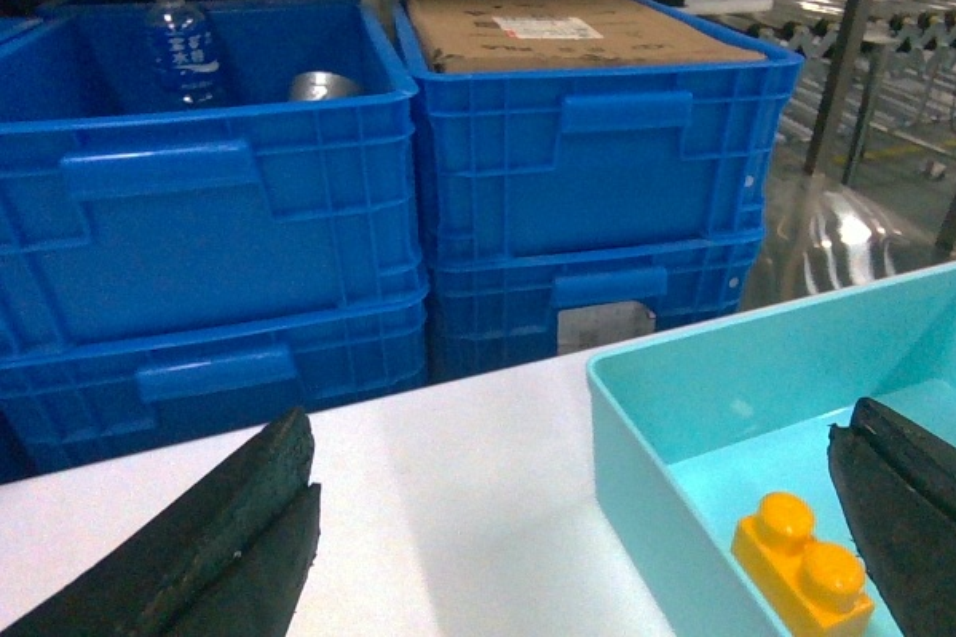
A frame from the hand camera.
Query: Say whether the arm needs to shift left or right to align with the dark blue crate at (x=154, y=221). Tell me briefly.
Result: For the dark blue crate at (x=154, y=221), it's left.
Query: So is the blue box at (x=714, y=414) left of the fingers, or right of them? Tell me briefly.
Result: Right, that's it.
Query: In gripper-forward terms, how far away is the dark blue crate at (x=154, y=221) from the tips, in cm? Tell me briefly.
Result: Close to 29.7cm.
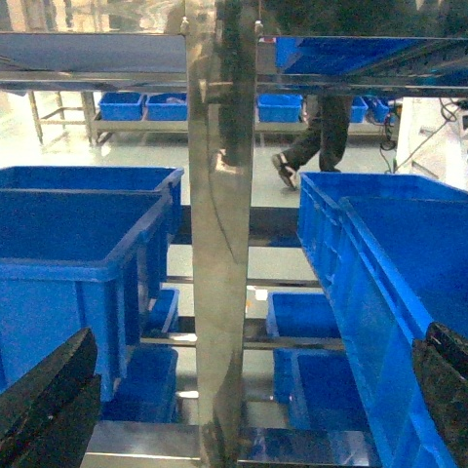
Query: Say whether the arm needs to shift left or right to align with the blue box at (x=13, y=270). Tell me briefly.
Result: For the blue box at (x=13, y=270), it's left.
Query: In gripper-forward terms, how far away is the blue box at (x=13, y=270) from the tips, in cm? Tell me briefly.
Result: Close to 23.8cm.
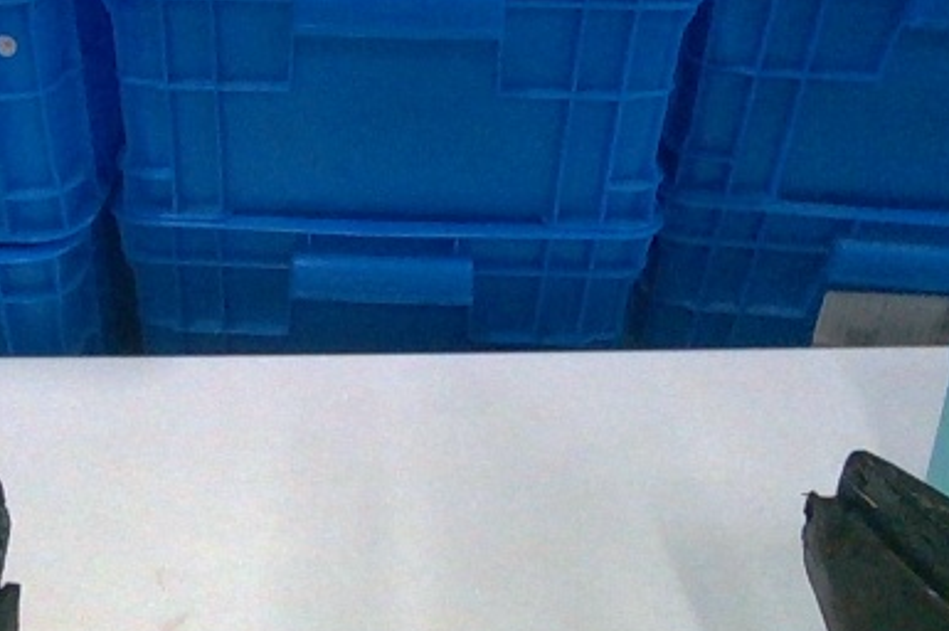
Query: Say whether the arm needs to shift left or right to align with the blue box at (x=425, y=70). Tell me briefly.
Result: For the blue box at (x=425, y=70), it's right.
Query: In gripper-forward terms, how far away is the blue box at (x=425, y=70) from the tips, in cm? Tell me briefly.
Result: Close to 41.5cm.
